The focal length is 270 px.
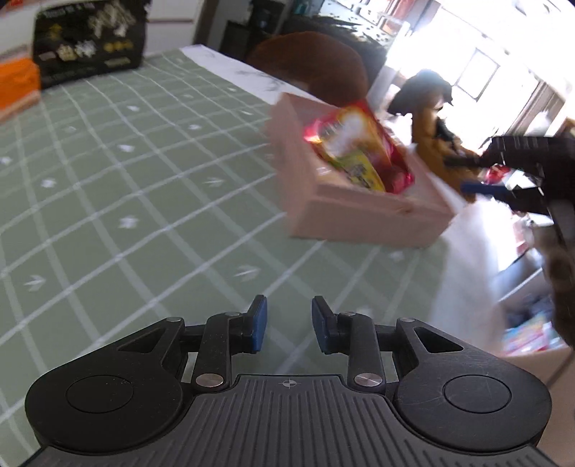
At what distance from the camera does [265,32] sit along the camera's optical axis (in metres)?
1.770

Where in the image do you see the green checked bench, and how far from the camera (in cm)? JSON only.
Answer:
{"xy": [107, 200], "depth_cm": 20.0}

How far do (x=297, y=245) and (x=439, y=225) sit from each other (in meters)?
0.175

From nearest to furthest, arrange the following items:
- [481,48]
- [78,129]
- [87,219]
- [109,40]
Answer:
[87,219] < [78,129] < [109,40] < [481,48]

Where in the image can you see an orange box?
(15, 84)

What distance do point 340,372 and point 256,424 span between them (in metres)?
0.157

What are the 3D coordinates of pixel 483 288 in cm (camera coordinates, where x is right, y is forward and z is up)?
(30.1, 32.8, -7.8)

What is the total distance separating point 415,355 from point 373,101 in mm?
2289

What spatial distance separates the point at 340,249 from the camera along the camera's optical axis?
0.868ft

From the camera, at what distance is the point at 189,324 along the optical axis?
0.549 ft

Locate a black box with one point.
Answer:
(86, 43)

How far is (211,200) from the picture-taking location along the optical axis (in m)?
0.246

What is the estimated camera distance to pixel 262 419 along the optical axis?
0.156ft

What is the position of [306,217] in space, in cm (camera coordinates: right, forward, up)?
(1.6, 23.2, 1.7)

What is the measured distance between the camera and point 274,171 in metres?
0.308

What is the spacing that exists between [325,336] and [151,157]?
0.254 meters

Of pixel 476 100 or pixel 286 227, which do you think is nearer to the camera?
pixel 286 227

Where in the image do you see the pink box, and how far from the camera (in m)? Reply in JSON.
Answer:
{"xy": [359, 212], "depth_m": 0.239}

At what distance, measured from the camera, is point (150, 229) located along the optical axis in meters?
0.201

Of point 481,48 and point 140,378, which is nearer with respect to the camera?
point 140,378

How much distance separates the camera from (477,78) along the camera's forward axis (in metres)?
3.116
